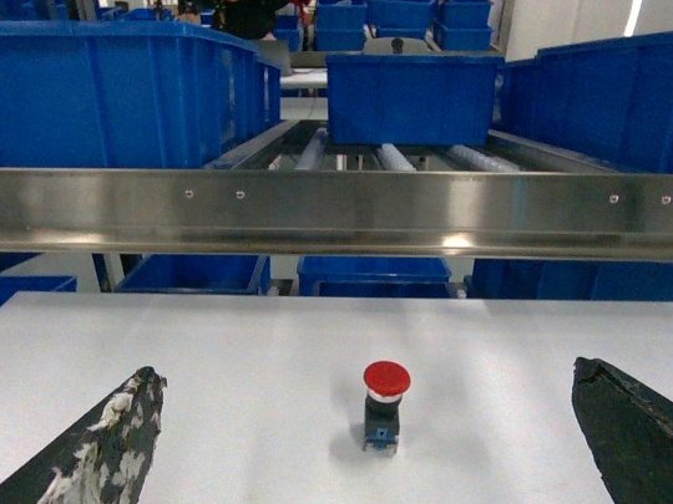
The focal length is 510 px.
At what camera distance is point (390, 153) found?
93.3 centimetres

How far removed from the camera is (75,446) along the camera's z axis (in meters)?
0.07

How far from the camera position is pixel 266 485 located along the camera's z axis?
15.54 inches

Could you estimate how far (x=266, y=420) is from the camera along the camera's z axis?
45.7 centimetres

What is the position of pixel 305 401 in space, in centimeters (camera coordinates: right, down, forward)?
(-2.9, 14.5, 47.9)

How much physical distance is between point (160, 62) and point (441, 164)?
0.54 metres

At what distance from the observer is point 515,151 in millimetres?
900

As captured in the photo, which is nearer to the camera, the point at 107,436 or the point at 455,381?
the point at 107,436

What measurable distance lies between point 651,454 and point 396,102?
1.00 m

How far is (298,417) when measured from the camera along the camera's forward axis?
460 millimetres

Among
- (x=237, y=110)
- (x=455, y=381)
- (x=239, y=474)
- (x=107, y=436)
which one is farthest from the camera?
(x=237, y=110)

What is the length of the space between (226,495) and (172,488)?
4.5 centimetres

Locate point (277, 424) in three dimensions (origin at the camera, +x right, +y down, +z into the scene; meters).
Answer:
(-0.054, 0.159, 0.452)

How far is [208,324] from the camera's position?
0.60 meters

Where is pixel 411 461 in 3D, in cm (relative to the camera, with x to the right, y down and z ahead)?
(6.4, 17.7, 41.7)

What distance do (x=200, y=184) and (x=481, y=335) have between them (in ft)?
1.19

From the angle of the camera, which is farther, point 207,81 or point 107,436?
point 207,81

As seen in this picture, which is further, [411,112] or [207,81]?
[411,112]

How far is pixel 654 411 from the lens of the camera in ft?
0.26

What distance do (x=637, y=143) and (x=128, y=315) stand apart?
0.68 metres

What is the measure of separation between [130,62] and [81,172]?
0.12 meters

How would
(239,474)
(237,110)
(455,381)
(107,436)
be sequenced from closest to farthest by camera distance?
(107,436) < (239,474) < (455,381) < (237,110)

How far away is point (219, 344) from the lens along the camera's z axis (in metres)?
0.56
